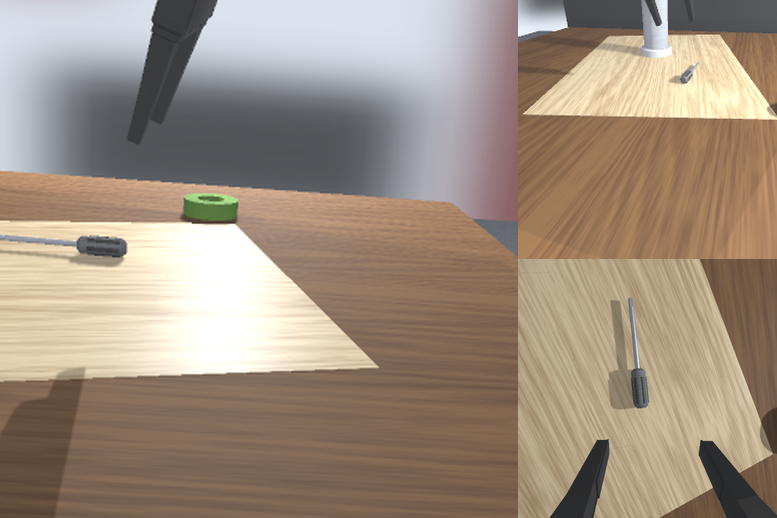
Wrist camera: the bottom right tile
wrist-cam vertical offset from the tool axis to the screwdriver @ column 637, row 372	22 millimetres up
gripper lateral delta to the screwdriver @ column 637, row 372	12 millimetres left
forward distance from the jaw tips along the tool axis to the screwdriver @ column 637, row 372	116 millimetres
